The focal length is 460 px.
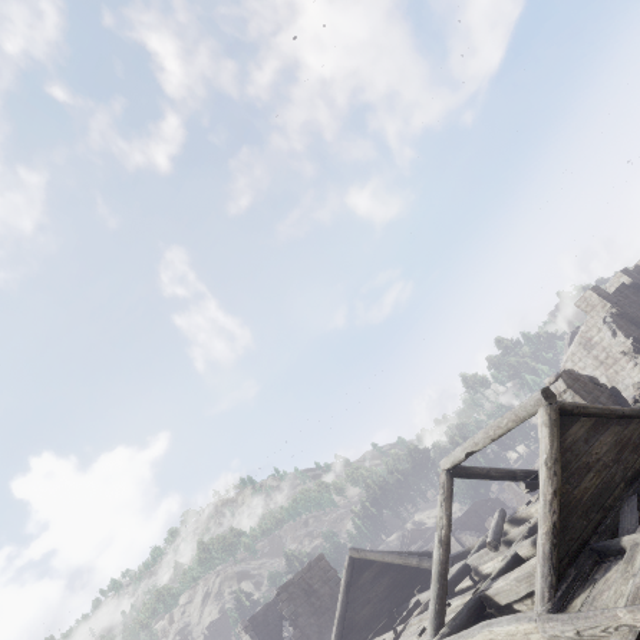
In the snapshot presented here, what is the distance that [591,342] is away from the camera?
3092 cm

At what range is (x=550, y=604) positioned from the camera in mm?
8561

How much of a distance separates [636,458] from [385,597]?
45.6 ft

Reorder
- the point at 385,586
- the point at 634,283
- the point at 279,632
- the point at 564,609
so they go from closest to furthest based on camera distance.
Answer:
the point at 564,609
the point at 385,586
the point at 279,632
the point at 634,283

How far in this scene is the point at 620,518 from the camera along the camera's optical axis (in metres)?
10.2

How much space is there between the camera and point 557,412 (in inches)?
466

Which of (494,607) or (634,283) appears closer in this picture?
(494,607)

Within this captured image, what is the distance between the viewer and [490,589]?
12434 millimetres

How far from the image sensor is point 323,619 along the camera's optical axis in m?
27.3

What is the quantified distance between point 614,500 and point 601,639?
4.22 meters

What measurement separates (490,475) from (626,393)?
19393 mm

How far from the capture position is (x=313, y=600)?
91.6ft

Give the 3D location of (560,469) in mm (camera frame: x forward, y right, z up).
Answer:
(10758, 5290, -3428)

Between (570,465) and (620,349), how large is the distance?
18.9 m

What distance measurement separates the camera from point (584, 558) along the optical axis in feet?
31.1

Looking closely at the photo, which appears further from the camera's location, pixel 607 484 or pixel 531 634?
pixel 607 484

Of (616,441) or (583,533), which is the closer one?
(583,533)

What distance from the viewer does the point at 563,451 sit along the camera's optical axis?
1135 cm

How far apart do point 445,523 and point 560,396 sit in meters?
7.22

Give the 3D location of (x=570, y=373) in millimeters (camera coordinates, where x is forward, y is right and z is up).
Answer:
(19159, 9637, -2245)

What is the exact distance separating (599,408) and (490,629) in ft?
20.6

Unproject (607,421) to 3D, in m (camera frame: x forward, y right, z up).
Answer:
(12.60, 7.28, -2.69)

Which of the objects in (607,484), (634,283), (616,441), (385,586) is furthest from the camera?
(634,283)
